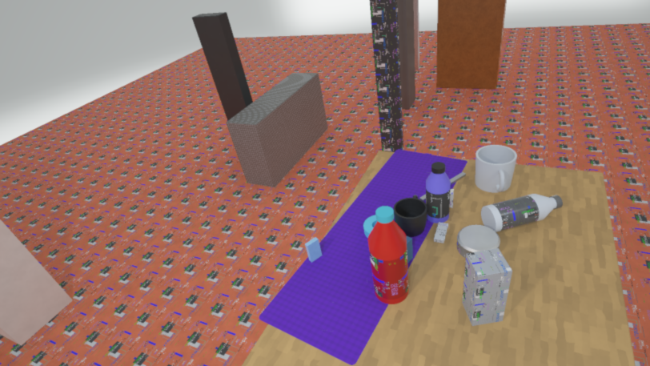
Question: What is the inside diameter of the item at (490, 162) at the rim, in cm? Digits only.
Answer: 8

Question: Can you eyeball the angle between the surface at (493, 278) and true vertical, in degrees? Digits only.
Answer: 1

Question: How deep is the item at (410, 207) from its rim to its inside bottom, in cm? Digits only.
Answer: 6

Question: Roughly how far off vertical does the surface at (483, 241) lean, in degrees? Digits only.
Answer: 90

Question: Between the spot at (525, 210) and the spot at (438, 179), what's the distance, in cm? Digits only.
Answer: 20

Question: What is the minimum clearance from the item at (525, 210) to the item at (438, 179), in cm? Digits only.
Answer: 7

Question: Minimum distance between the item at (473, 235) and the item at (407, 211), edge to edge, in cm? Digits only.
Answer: 8

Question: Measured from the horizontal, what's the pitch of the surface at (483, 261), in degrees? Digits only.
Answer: 0

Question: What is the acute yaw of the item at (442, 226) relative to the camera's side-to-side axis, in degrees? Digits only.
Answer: 66

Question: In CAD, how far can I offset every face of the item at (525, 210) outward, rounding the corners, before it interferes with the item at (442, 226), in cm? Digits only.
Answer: 8

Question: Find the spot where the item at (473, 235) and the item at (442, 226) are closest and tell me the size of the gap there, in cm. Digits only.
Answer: 3

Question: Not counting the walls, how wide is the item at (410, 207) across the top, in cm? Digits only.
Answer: 7

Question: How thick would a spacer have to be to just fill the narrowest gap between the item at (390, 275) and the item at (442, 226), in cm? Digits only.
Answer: 13

